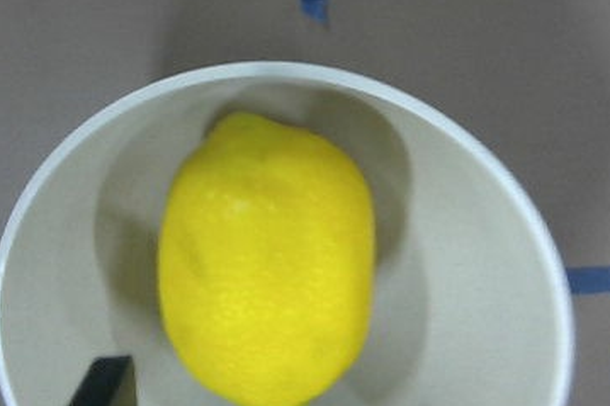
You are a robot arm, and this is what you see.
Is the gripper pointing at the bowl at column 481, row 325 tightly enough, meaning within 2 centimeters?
no
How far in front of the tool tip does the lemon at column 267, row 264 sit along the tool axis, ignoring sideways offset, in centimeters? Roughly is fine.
5 centimeters
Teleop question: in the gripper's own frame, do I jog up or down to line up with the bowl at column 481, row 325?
down
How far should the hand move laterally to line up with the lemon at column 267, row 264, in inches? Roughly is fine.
left 1 inch
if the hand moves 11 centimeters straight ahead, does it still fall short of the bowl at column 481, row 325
no
